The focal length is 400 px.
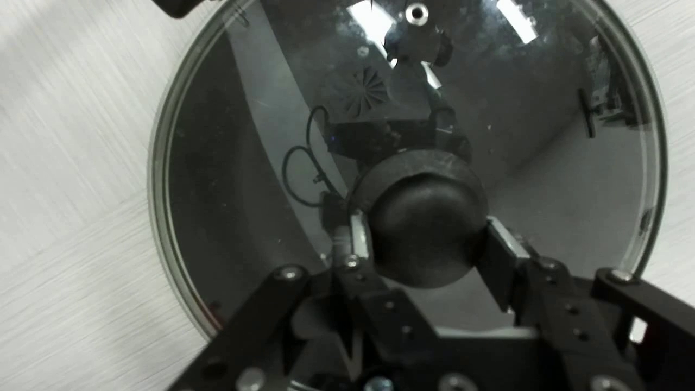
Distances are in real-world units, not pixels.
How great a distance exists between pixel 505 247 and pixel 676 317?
5.0 centimetres

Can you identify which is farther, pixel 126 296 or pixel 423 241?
pixel 126 296

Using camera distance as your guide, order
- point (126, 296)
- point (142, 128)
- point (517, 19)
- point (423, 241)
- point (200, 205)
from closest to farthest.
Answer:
point (423, 241) → point (517, 19) → point (200, 205) → point (142, 128) → point (126, 296)

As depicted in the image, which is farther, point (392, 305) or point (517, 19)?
point (517, 19)

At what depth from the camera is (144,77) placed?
0.945ft

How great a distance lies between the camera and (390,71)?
0.188 metres

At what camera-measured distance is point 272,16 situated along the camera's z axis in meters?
0.183

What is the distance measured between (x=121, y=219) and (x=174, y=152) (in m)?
0.150

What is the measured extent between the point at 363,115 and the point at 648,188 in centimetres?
14.6

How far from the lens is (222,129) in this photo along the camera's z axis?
19.7 centimetres

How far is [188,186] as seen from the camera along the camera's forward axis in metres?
0.202

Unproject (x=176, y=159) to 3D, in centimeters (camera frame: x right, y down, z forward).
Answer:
(-8.6, -1.8, 19.8)

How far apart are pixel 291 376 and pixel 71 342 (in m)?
0.315

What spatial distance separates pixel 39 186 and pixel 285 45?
0.245m

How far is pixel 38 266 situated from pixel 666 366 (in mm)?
391

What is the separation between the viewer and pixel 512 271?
13.3 centimetres

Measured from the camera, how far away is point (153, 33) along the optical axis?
11.09 inches

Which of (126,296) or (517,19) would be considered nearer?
(517,19)

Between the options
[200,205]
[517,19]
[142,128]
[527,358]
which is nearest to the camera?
[527,358]

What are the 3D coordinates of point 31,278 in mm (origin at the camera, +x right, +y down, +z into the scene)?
(-254, 65, 318)

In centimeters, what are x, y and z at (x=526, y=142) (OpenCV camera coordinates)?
(8.7, -2.7, 19.6)

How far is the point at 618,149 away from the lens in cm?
19.5

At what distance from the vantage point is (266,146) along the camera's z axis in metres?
0.200
